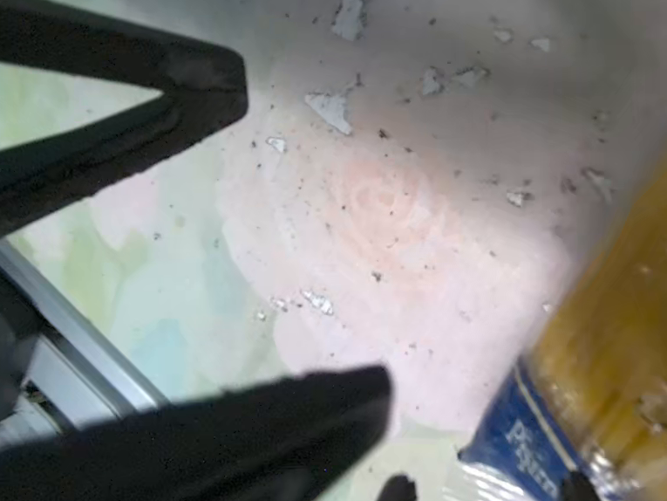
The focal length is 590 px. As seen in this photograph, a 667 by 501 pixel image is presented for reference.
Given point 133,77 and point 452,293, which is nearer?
point 133,77

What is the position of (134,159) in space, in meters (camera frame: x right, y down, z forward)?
(-0.040, -0.019, 0.136)

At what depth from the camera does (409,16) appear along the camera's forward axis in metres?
0.147

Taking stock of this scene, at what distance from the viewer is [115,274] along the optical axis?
0.236 metres

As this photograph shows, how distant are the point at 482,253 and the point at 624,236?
0.124ft

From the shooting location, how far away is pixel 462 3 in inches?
5.44

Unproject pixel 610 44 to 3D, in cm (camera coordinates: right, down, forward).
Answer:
(6.4, -4.4, 12.1)

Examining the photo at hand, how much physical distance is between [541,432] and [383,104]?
0.091 meters

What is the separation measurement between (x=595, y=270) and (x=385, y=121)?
0.218 feet

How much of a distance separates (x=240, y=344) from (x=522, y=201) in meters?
0.109

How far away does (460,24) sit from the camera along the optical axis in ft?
0.459

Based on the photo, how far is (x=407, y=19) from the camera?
14.7 cm

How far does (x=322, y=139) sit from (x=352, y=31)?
30 millimetres

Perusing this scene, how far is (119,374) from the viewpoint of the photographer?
9.84 inches

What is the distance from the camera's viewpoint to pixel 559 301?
0.478ft

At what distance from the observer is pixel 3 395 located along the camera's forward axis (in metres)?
0.277

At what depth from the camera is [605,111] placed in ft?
0.414

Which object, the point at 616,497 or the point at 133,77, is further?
the point at 616,497

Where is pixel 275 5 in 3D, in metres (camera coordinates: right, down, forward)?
(-0.016, -0.065, 0.168)

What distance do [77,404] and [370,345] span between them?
14.0cm
